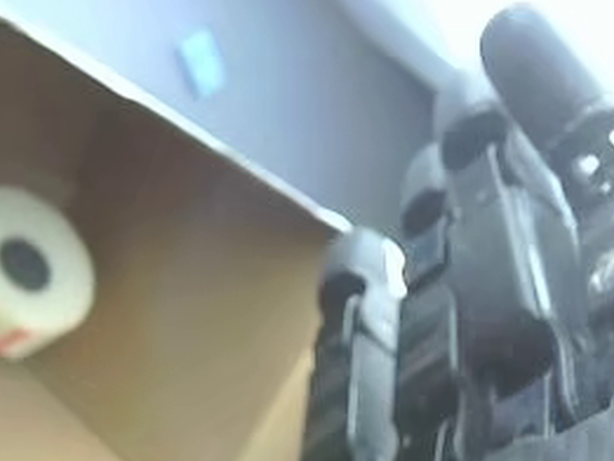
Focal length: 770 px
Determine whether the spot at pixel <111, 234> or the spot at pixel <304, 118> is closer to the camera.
spot at pixel <111, 234>
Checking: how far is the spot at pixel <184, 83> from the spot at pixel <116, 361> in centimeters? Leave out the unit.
14.7
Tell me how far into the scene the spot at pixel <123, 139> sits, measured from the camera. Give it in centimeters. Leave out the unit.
36.2
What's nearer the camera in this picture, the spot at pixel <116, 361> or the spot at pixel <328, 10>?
spot at pixel <116, 361>
